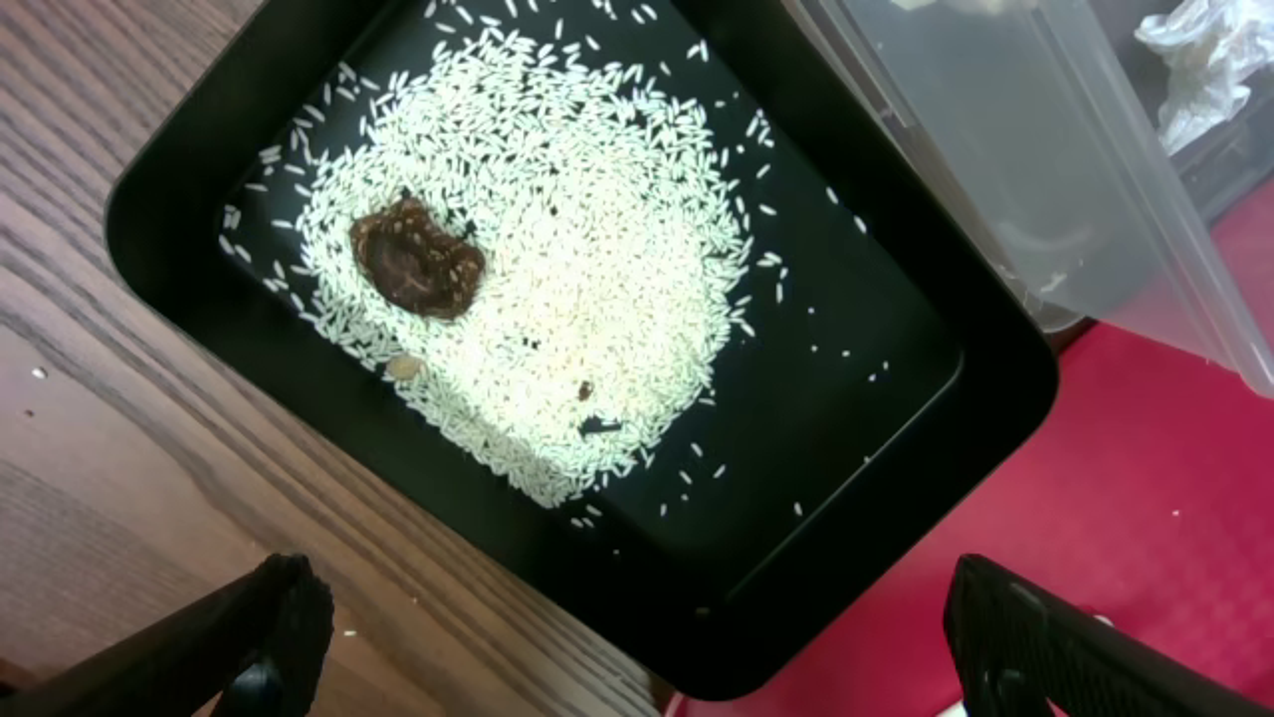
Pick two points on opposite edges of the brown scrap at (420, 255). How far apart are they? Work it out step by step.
Real size ≈ 3.0 cm
Opposite edges: (385, 298), (442, 229)
Apparent size = √((442 - 385)² + (298 - 229)²) = 89 px
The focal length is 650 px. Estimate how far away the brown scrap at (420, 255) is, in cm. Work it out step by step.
Depth = focal length · real size / apparent size = 650 · 3.0 / 89 = 21.9 cm
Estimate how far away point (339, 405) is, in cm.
21.7
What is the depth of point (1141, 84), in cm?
23.6
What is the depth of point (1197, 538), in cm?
31.0
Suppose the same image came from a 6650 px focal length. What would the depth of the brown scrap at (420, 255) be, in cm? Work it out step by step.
Depth = focal length · real size / apparent size = 6650 · 3.0 / 89 = 224.2 cm
